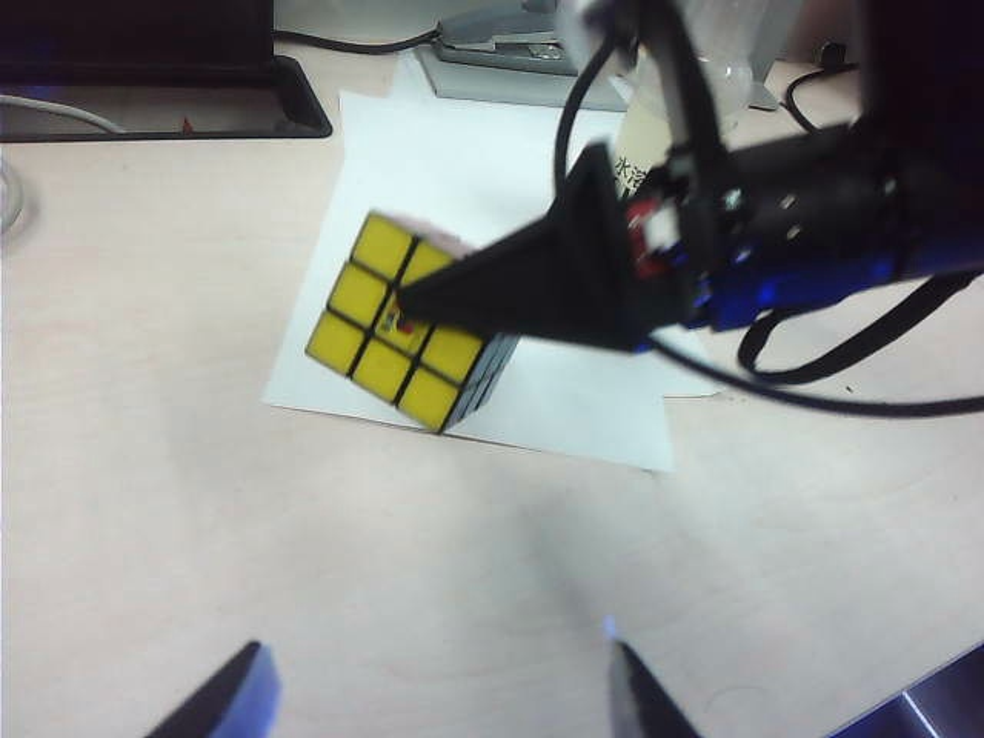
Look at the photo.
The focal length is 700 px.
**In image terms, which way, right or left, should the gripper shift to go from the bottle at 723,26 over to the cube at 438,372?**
Left.

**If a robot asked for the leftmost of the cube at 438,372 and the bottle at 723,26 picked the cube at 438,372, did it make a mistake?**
No.

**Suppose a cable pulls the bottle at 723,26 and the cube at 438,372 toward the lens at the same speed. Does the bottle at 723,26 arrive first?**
No.

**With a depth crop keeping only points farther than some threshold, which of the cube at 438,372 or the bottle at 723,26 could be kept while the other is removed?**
The bottle.

